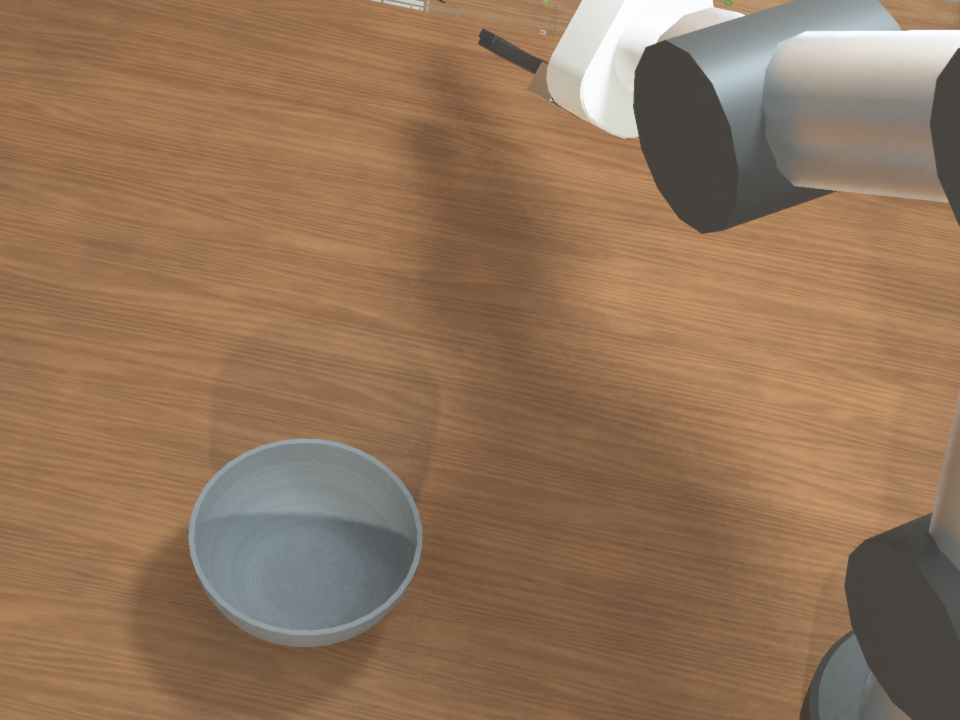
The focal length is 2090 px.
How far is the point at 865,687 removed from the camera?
1122mm

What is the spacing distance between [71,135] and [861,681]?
2.041ft

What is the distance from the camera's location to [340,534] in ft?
3.911

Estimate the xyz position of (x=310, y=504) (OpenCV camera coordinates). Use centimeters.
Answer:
(-9.7, 8.3, 119.4)

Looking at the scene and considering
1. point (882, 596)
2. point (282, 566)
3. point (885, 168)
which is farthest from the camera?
point (282, 566)

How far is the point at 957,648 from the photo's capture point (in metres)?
0.962

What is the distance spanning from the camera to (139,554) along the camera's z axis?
118.0 centimetres

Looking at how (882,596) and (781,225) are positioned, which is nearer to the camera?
(882,596)

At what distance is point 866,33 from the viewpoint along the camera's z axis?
957mm

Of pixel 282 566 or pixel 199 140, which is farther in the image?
pixel 199 140

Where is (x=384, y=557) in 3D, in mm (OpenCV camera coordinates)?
(-54, 111, 1174)

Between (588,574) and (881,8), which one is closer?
(881,8)

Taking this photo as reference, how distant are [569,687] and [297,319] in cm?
29.8

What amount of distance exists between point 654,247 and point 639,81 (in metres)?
0.316

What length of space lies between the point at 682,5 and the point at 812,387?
271 millimetres

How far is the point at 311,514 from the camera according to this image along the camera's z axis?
3.917 feet

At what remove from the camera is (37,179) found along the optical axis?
4.413ft

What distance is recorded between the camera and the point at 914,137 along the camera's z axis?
2.898 feet

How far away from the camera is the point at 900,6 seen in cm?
138.6

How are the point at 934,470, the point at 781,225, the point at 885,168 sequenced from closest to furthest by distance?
the point at 885,168 < the point at 934,470 < the point at 781,225

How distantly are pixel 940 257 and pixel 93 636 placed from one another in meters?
0.602

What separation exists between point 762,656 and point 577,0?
49.9 cm

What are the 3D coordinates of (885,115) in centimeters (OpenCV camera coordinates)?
(17.5, -10.5, 89.9)
